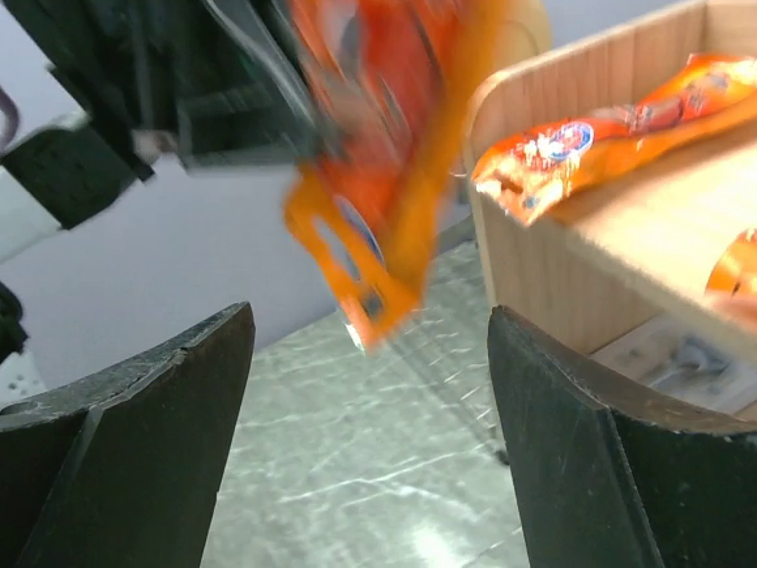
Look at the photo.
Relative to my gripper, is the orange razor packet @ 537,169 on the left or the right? Right
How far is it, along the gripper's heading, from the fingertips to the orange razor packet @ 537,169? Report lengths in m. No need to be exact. Approx. 0.13 m
